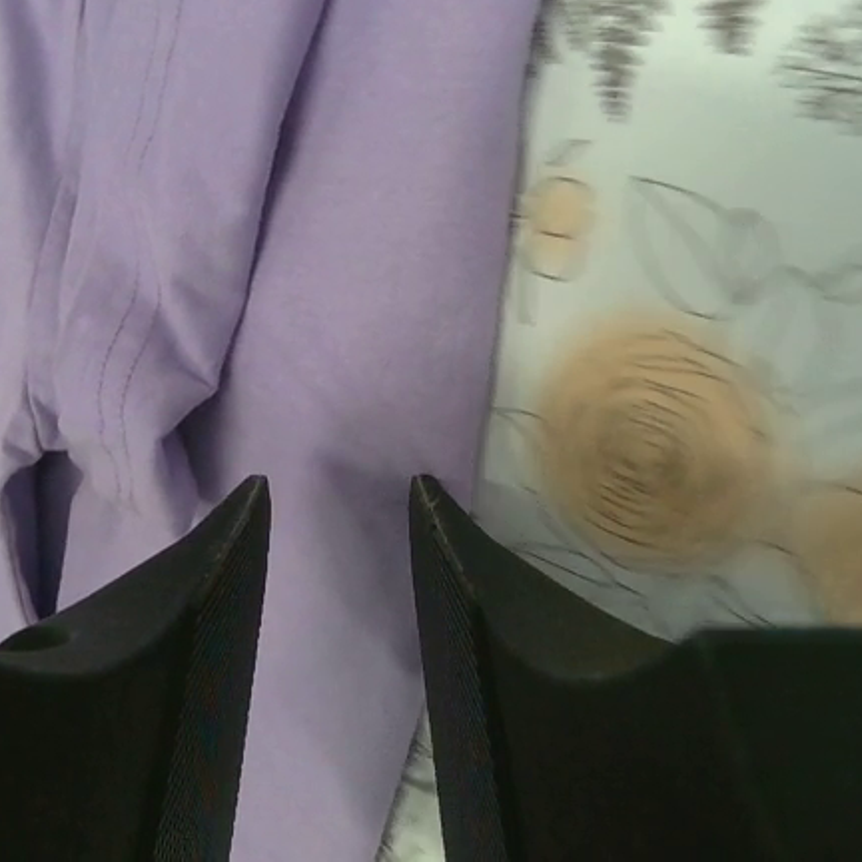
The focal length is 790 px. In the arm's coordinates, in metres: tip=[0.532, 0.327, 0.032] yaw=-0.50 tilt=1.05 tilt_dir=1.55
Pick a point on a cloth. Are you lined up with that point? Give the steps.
Cloth: at (214, 134)
Where the gripper would land if lowered straight down: (390, 485)
Gap right in the picture ≈ -0.041 m
Gap up in the picture ≈ 0.078 m
Picture right, in the arm's axes = (cos(yaw), sin(yaw)) = (cos(-0.50), sin(-0.50)) = (0.878, -0.479)
Picture up, in the arm's axes = (-sin(yaw), cos(yaw)) = (0.479, 0.878)
Move = gap right × picture right + gap up × picture up = -0.041 × (0.878, -0.479) + 0.078 × (0.479, 0.878) = (0.001, 0.088) m
Target = tip + move = (0.532, 0.327) + (0.001, 0.088) = (0.533, 0.415) m
Length of the move = √(0.001² + 0.088²) = 0.088 m
Lined up (within 0.02 m)? 0.088 ≥ 0.02, so no
